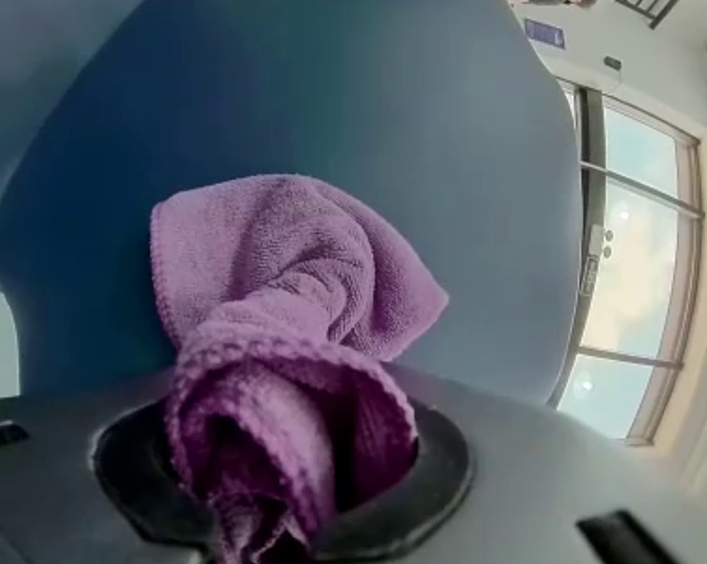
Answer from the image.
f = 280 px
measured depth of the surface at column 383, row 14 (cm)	16.2
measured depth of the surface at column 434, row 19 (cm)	16.7
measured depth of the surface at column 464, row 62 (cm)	17.8
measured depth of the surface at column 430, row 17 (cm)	16.7
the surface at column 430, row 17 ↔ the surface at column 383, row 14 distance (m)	0.040
